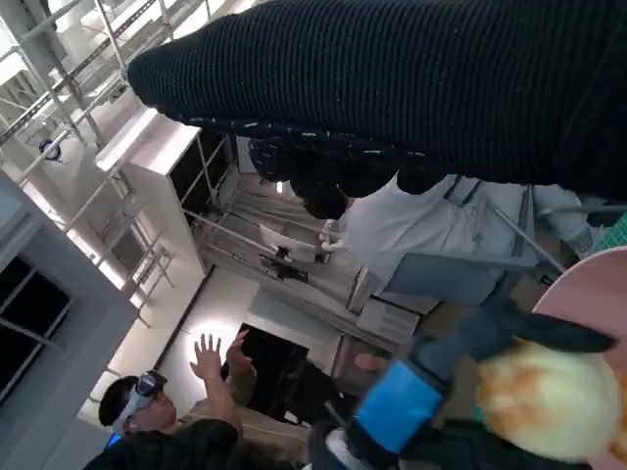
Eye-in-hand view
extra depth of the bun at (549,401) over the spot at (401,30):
3.4 inches.
